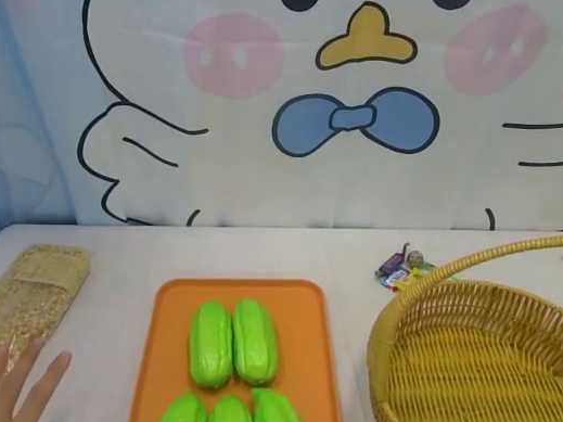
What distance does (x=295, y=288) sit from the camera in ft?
2.283

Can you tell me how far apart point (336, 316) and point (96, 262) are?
344 mm

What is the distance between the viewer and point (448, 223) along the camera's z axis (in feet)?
2.655

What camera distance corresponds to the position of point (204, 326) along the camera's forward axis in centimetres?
60.6

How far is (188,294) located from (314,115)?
30.4cm

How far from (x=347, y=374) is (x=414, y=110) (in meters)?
0.362

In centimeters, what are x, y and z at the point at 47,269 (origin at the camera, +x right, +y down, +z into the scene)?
(-30.9, 8.6, 68.0)

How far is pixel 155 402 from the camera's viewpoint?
1.880 ft

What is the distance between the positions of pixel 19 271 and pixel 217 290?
10.41 inches

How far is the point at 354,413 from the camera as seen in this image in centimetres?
57.8

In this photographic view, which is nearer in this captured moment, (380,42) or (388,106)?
(380,42)

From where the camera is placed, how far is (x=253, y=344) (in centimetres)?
58.8

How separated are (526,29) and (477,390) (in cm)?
44.3

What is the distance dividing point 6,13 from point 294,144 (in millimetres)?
382

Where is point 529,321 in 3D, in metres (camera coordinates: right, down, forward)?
(0.280, 0.138, 0.631)

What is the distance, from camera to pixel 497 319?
645mm

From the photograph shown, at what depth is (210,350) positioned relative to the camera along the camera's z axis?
580mm

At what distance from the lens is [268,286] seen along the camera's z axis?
27.51 inches

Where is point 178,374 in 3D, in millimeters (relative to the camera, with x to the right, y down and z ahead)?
(-117, 204, 602)
